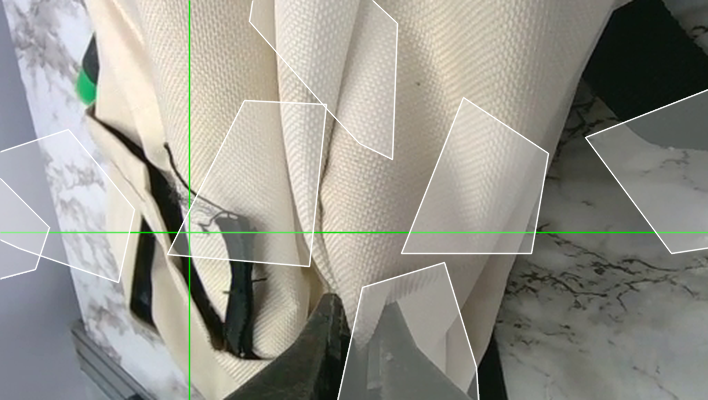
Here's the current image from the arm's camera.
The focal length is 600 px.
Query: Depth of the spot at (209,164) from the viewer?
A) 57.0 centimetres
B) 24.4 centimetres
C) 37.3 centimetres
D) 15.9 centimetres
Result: D
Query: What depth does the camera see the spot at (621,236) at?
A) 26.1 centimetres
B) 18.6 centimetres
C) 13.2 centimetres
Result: B
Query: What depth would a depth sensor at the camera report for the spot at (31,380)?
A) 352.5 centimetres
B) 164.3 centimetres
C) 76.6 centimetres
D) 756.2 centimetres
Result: C
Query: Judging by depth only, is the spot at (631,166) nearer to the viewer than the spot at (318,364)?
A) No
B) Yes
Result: A
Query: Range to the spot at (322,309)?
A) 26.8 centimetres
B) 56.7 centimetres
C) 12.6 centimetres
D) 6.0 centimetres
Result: C
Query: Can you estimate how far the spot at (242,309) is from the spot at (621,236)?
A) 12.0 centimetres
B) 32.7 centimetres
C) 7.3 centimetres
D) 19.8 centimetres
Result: A
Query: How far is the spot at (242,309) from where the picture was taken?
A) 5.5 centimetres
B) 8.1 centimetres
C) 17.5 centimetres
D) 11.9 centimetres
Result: C
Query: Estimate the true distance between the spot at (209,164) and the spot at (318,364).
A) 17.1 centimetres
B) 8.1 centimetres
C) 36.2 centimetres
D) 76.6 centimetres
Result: B
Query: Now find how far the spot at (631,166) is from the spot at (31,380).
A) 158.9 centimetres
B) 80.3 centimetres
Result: B
